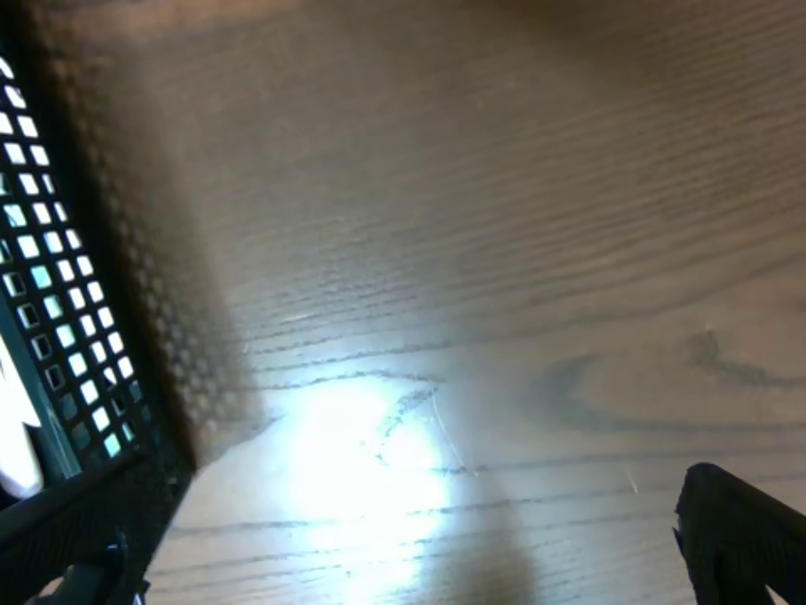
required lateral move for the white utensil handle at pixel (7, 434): Left
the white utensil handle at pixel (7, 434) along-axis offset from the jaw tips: 14.6 centimeters
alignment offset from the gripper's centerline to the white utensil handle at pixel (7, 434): Left by 20.8 centimeters / down by 10.3 centimeters
